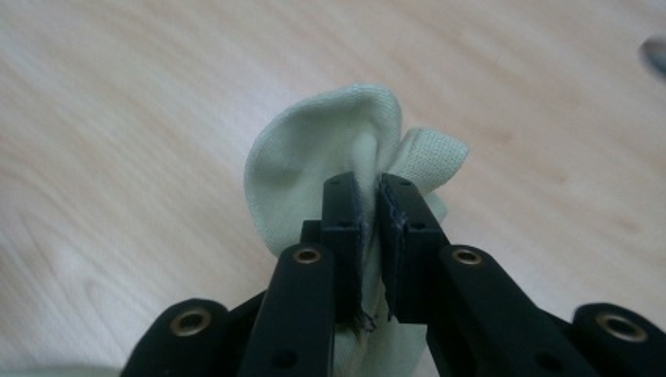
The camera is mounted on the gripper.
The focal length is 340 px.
### How far off is point [47, 239] from whoever took this picture?
a: 166 millimetres
b: 292 millimetres
a

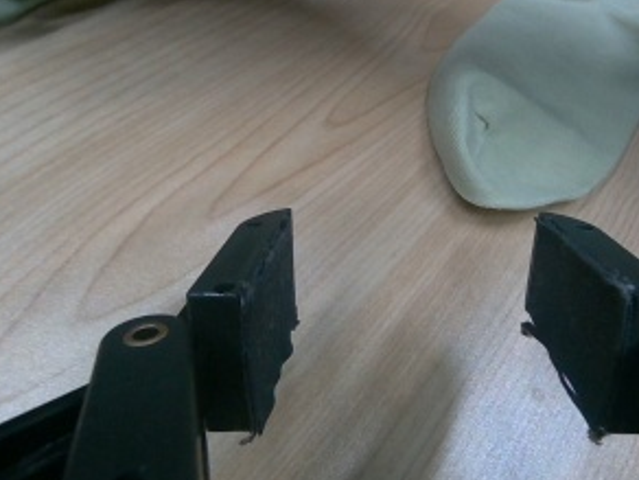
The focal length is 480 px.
### How far off is point [438, 213] from whoever took this picture?
a: 51 millimetres
b: 72 millimetres
c: 141 millimetres
d: 101 millimetres
c

